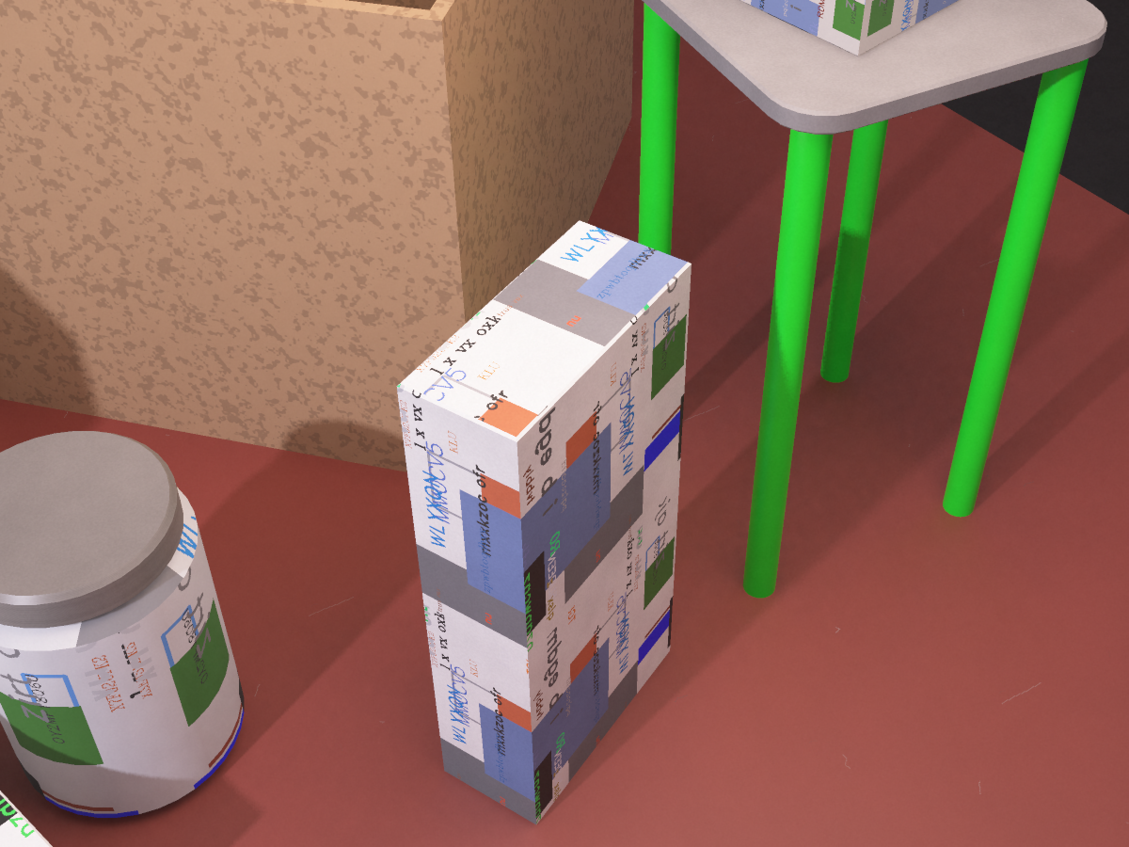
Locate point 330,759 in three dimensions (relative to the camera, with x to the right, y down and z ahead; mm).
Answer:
(-85, 122, 546)

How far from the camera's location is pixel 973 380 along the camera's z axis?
0.582 meters

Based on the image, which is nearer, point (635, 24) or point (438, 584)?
point (438, 584)

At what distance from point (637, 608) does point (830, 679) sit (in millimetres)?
92

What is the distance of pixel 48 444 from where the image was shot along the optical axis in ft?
1.622

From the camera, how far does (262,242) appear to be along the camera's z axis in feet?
1.907

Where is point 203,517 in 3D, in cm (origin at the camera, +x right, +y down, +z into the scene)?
(-15.3, 4.0, 63.4)

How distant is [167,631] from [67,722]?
0.148 feet

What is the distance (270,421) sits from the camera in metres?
0.652

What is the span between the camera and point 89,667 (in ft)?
1.531

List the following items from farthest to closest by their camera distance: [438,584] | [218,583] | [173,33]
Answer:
[218,583] > [173,33] > [438,584]

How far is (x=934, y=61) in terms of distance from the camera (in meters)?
0.460

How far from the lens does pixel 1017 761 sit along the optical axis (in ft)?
1.775

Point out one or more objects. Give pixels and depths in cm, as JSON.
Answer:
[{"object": "box", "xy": [549, 508], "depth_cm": 42.9}]

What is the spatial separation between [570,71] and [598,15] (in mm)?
55

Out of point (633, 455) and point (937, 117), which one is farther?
point (937, 117)

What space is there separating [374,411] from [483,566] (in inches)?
7.98

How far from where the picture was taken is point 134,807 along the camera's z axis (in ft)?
1.706
